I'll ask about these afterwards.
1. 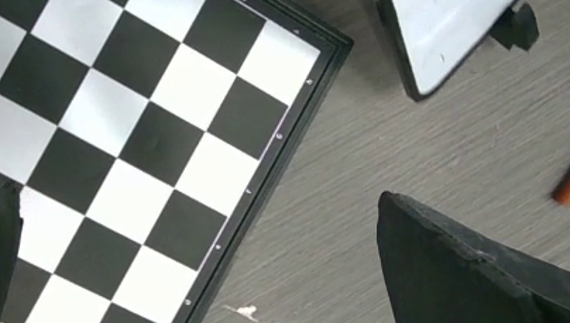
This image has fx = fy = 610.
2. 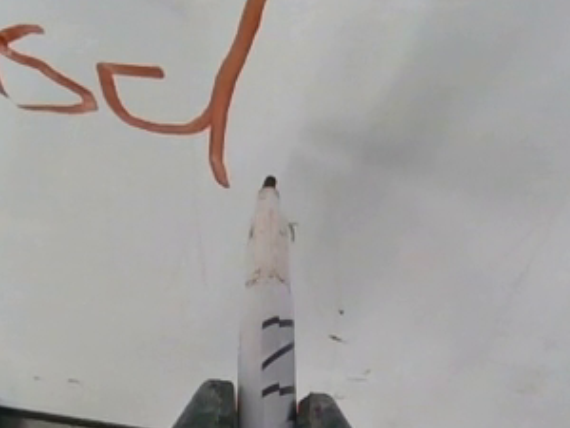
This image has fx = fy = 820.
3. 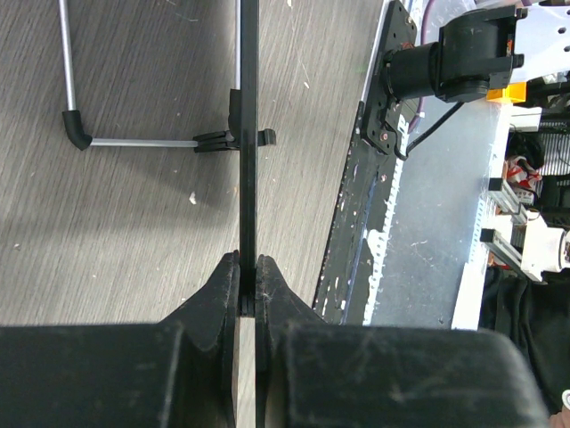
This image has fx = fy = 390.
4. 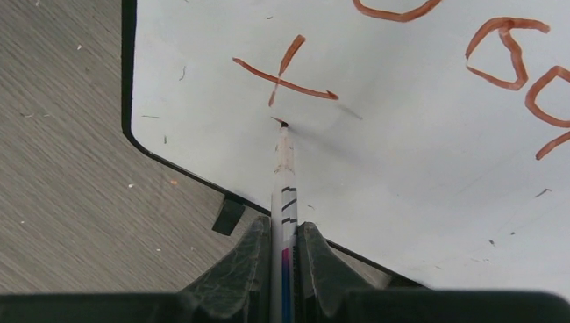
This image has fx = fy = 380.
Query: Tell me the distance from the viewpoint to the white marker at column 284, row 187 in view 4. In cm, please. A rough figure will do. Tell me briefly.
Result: That's 14 centimetres.
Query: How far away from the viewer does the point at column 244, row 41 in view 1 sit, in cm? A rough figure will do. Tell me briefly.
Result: The camera is 33 centimetres from the point at column 244, row 41 in view 1.
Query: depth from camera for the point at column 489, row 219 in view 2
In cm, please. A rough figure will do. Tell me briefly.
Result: 20 centimetres.
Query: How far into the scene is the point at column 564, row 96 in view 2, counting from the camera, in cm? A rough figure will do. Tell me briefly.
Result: Estimated at 17 centimetres.
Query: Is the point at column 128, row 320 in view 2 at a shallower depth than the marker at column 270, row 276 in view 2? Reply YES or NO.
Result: NO
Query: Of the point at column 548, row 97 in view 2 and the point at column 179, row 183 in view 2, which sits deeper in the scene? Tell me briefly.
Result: The point at column 179, row 183 in view 2, by depth.
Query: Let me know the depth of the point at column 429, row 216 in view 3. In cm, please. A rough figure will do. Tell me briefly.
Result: I'd say 65 centimetres.
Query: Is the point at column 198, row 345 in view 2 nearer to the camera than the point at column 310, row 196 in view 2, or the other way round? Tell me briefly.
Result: It looks like the point at column 310, row 196 in view 2 is nearer.
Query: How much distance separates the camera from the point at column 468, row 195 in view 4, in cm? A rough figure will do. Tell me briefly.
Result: Roughly 17 centimetres from the viewpoint.
